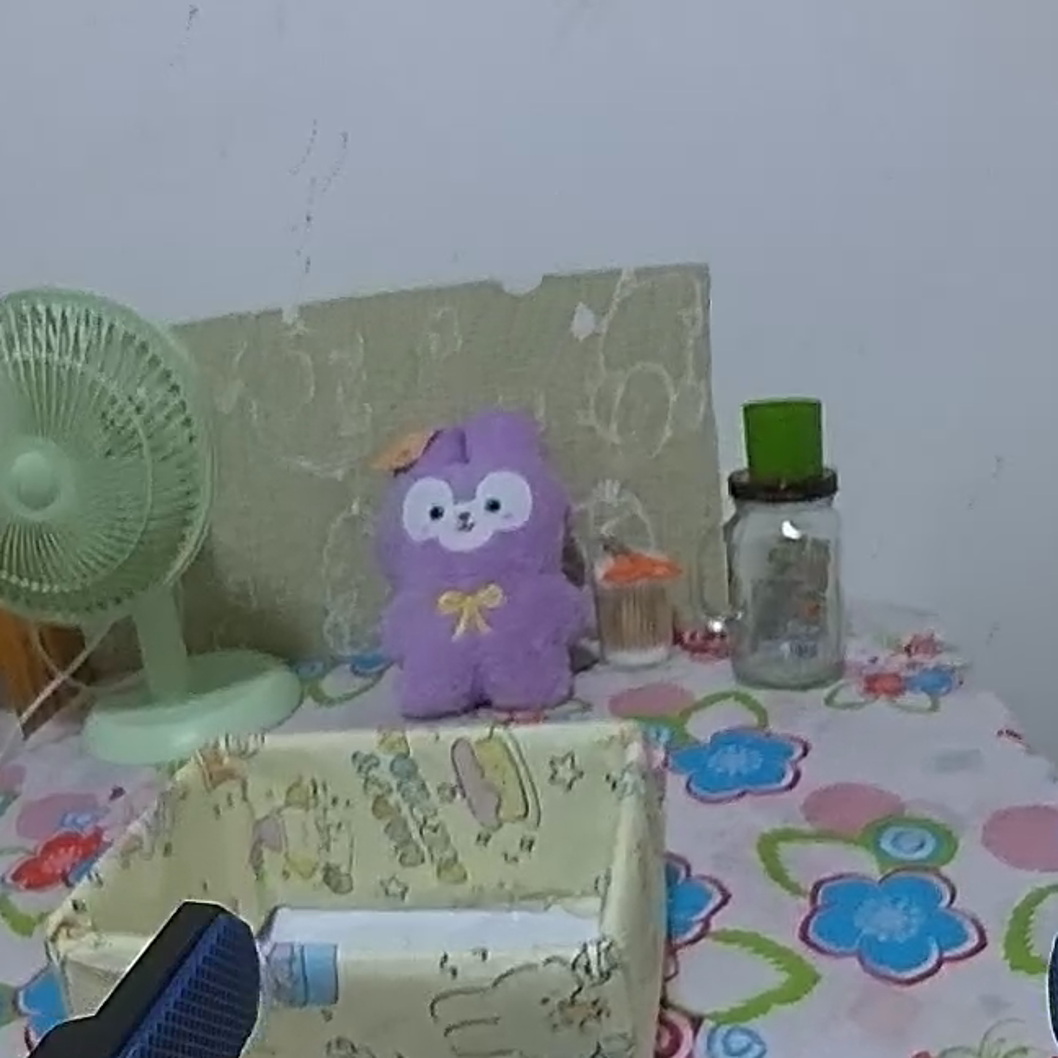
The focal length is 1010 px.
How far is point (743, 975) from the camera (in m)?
0.394
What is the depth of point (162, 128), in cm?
64.6
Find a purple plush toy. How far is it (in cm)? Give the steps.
Location: (474, 536)
Opposite edges: (385, 570), (564, 557)
Size in pixels = √((564 - 385)² + (570 - 557)²) = 179 px
Real size ≈ 12.4 cm
Depth = focal length · real size / size in pixels = 1010 · 12.4 / 179 = 70.0 cm
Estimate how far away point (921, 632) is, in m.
0.746
